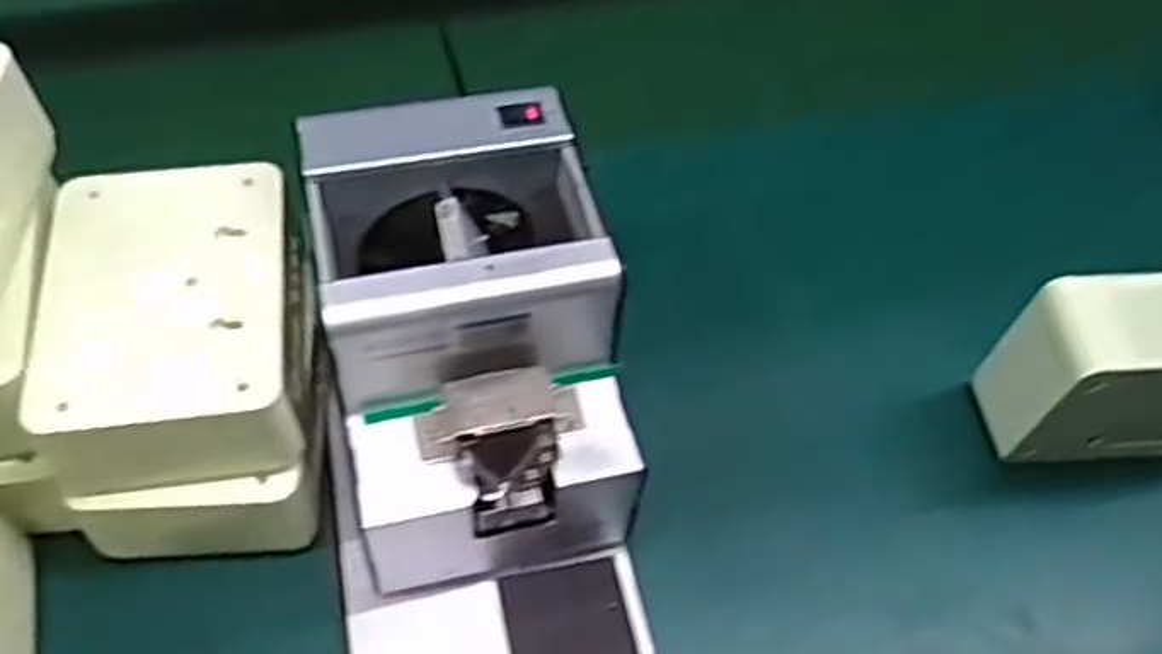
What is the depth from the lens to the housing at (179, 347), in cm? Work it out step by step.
Edge pixels: (161, 170), (161, 485)
True span across the view ≈ 14.4 cm
Span in pixels = 485 - 170 = 315 px
Focal length ≈ 1010 px
Depth = focal length · true span / span in pixels = 1010 · 14.4 / 315 = 46.2 cm
